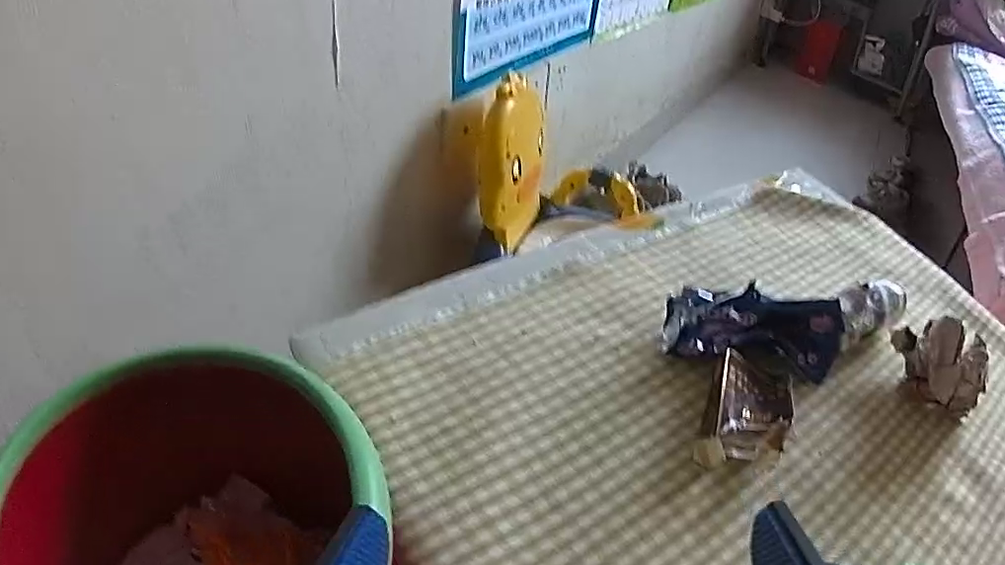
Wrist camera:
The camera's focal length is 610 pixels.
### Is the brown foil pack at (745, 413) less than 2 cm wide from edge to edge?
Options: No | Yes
No

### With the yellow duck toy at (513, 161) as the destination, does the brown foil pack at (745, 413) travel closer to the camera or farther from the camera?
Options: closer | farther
farther

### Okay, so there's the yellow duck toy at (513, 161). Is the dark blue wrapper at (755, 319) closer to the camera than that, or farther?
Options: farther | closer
closer

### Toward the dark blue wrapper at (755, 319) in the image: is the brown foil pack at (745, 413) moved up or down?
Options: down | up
up

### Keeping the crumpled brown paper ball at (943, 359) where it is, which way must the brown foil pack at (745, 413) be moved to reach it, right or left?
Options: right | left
right

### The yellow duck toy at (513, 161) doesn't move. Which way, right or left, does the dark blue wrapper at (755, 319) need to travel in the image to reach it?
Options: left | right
left

